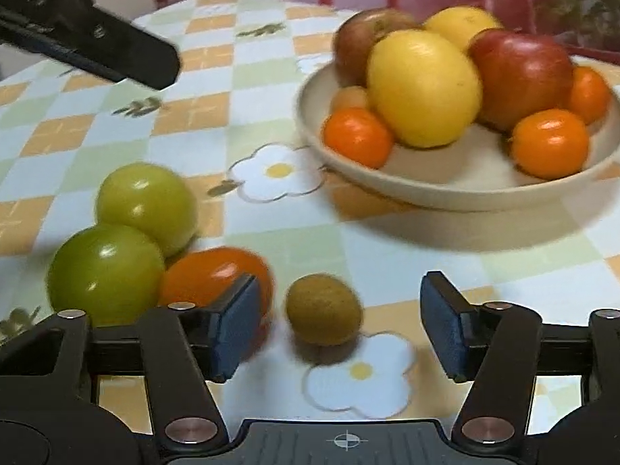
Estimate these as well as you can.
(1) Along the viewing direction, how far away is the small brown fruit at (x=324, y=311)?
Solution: 155 millimetres
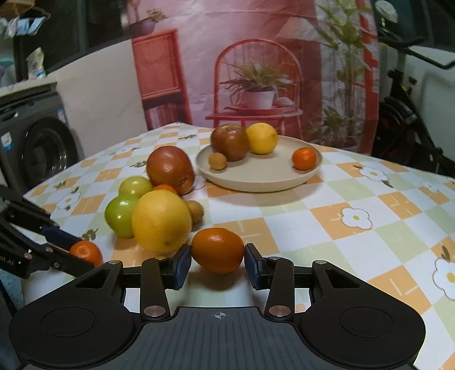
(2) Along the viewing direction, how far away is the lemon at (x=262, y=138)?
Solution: 336 millimetres
